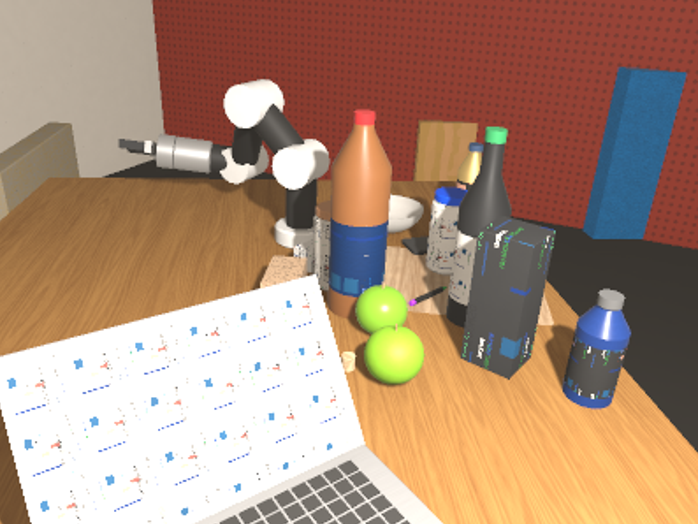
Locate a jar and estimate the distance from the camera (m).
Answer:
(443, 229), 1.050 m

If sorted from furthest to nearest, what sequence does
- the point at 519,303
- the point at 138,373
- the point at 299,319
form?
1. the point at 519,303
2. the point at 299,319
3. the point at 138,373

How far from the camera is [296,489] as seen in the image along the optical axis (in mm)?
606

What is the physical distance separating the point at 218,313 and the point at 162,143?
30.74 inches

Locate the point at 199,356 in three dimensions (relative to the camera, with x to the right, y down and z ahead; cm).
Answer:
(-14.7, 9.3, 60.0)

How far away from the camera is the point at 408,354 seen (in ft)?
2.47

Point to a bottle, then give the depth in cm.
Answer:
(596, 352), 72.6 cm

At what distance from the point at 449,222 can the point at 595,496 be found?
20.83 inches

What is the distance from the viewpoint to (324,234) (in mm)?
969

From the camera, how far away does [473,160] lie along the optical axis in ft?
4.03

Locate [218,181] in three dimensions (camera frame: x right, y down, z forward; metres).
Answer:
(-0.327, -0.202, 1.525)

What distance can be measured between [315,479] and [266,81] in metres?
0.78

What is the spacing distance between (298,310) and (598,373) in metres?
0.38

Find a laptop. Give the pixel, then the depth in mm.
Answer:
(225,505), 584 mm

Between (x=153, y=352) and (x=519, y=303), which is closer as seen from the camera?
(x=153, y=352)

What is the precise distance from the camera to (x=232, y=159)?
4.276ft

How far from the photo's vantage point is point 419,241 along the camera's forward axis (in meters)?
1.21

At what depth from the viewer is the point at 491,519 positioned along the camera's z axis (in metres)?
0.59

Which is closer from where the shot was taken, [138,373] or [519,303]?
[138,373]

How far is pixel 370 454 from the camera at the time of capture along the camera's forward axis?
0.66m

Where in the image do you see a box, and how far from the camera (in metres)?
(505, 294), 0.770 metres
